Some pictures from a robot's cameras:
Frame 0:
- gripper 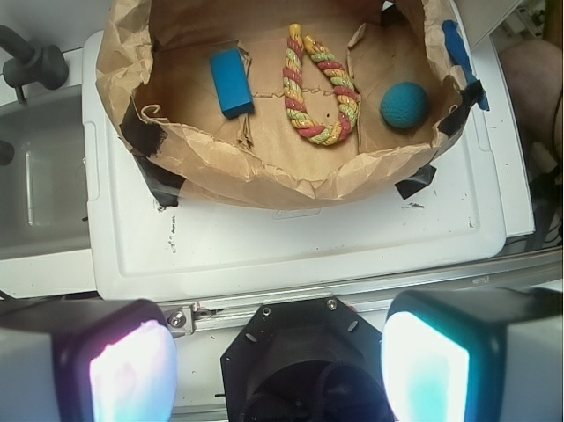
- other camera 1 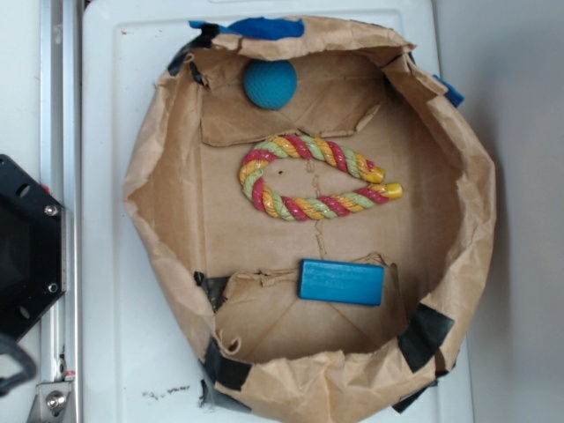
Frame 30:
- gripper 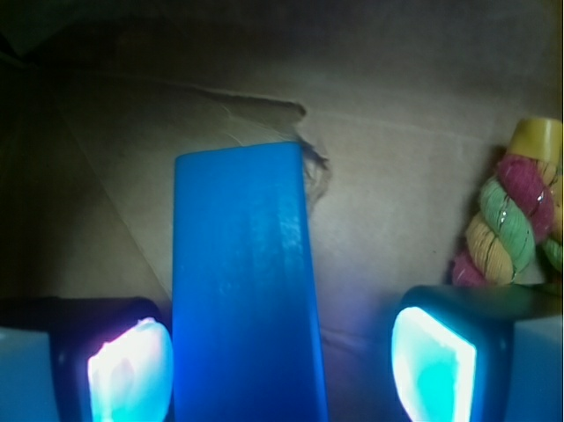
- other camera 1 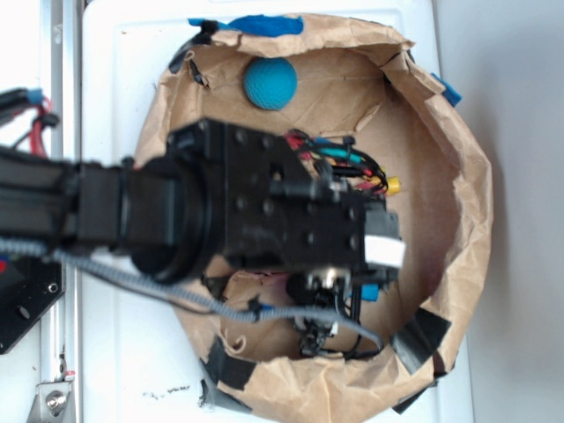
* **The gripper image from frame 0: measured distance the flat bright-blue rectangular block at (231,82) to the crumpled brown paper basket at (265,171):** 0.15 m
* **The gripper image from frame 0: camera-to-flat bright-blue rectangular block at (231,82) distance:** 0.27 m
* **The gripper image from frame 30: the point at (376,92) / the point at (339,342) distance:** 0.07 m
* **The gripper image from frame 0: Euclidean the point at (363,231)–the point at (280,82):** 0.17 m
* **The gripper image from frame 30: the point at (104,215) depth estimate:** 0.08 m
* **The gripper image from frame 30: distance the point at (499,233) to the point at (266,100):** 0.07 m
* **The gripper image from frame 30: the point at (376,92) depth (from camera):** 0.08 m
